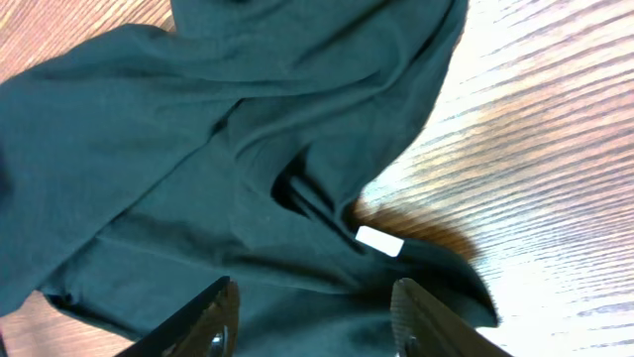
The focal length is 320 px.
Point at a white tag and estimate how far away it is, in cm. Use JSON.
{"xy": [377, 241], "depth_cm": 22.0}
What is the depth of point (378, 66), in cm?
18.9
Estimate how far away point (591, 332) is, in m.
0.193
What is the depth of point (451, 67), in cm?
18.2
